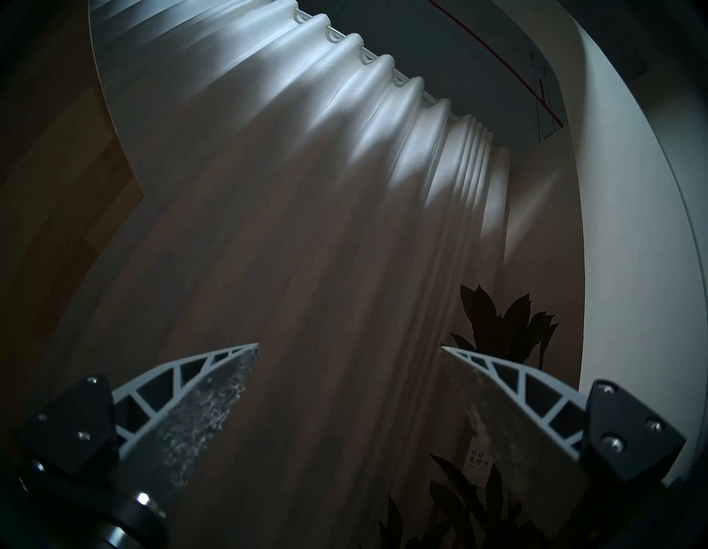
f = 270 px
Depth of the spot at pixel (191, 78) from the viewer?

0.964 m

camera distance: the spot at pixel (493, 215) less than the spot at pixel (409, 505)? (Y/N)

N

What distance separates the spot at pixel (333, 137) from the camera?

1.166 m

